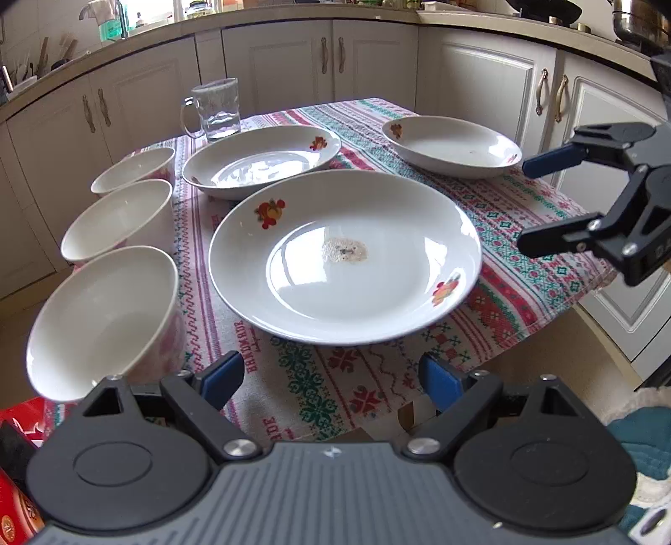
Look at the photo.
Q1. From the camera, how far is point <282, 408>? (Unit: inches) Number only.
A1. 5.9

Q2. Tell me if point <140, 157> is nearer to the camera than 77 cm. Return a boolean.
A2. true

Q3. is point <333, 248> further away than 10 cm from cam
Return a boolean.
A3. true

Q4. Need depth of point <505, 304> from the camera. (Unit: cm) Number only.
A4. 18.7

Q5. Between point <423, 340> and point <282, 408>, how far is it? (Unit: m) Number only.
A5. 0.087

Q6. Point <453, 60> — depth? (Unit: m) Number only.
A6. 0.836

